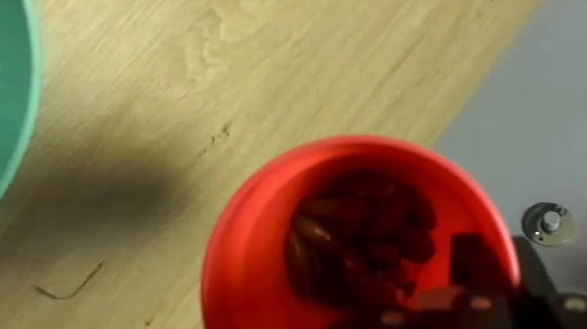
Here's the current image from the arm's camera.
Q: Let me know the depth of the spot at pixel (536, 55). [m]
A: 0.962 metres.
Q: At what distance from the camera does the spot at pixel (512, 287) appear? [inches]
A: 5.3 inches.
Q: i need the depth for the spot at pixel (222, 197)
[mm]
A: 415 millimetres.
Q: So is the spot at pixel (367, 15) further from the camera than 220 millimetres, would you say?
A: Yes.
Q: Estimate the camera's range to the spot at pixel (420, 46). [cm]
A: 53.7 centimetres.
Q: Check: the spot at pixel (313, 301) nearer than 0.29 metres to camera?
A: Yes.
